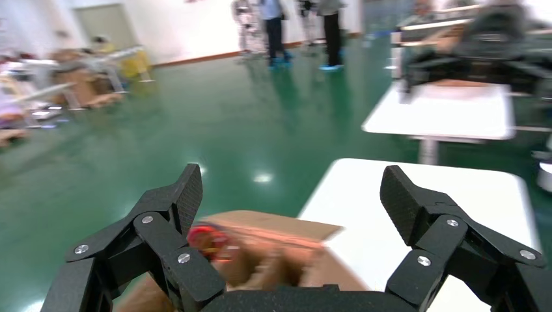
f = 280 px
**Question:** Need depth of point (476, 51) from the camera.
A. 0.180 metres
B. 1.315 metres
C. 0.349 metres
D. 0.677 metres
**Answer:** C. 0.349 metres

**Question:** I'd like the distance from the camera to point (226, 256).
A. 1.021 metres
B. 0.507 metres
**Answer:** B. 0.507 metres

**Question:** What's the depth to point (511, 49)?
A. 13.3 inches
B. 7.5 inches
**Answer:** A. 13.3 inches

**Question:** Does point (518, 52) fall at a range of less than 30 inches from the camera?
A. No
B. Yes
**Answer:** B. Yes

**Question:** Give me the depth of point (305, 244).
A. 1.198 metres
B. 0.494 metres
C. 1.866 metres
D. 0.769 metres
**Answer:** B. 0.494 metres

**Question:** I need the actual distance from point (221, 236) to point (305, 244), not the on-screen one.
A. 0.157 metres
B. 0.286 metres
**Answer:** A. 0.157 metres

